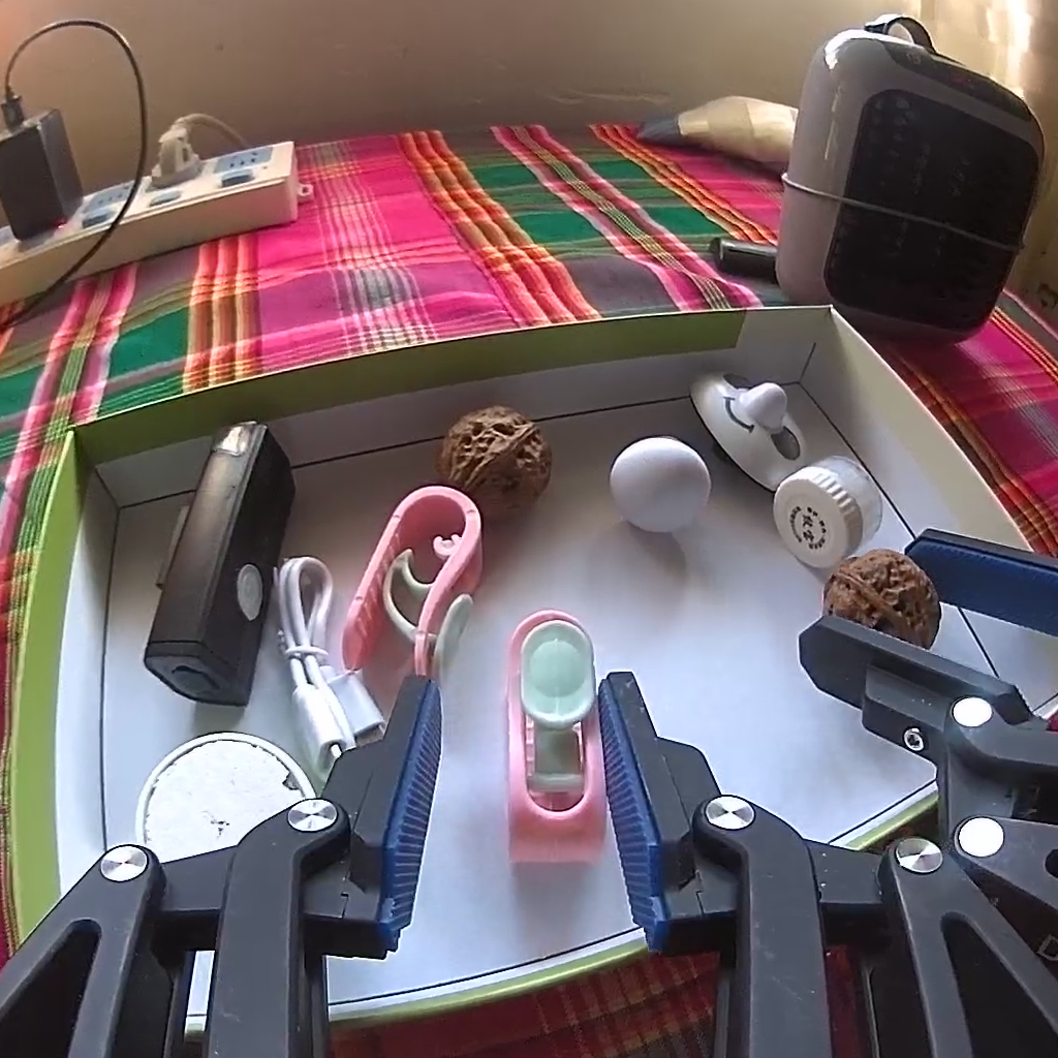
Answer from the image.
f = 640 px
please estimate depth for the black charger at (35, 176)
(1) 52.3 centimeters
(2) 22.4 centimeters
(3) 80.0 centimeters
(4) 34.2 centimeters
(2) 22.4 centimeters

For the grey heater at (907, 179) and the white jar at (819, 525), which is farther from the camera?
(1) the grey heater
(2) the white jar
(1) the grey heater

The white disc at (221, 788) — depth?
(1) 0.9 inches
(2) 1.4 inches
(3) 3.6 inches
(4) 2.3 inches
(3) 3.6 inches

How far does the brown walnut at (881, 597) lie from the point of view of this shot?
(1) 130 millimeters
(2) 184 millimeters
(1) 130 millimeters

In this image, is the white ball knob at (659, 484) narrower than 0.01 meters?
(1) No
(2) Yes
(1) No

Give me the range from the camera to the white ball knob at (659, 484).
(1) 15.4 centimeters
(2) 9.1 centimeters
(1) 15.4 centimeters

